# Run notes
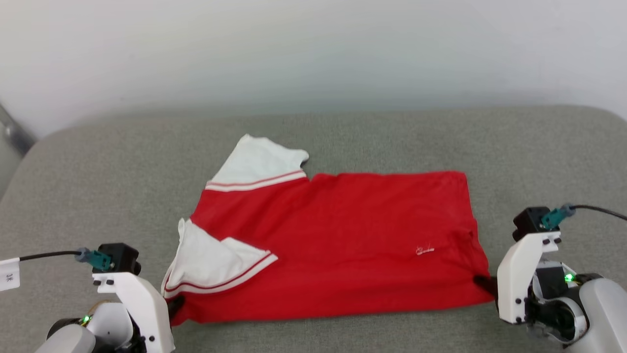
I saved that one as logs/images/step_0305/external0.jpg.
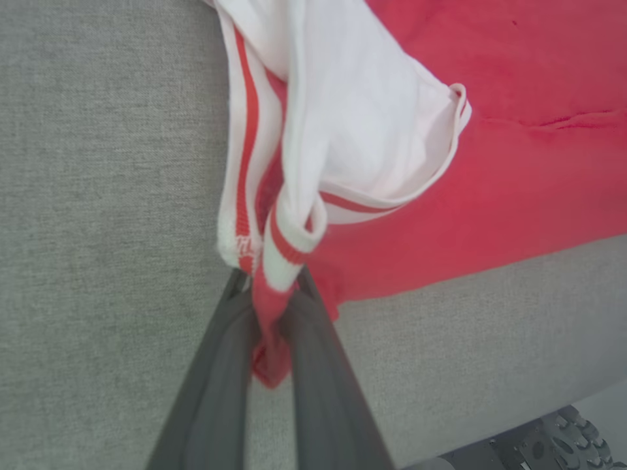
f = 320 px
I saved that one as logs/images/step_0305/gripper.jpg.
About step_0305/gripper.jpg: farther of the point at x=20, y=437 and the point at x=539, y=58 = the point at x=539, y=58
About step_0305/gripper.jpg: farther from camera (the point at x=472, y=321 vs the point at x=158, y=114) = the point at x=472, y=321
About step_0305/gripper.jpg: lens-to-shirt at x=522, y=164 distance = 20.6 cm
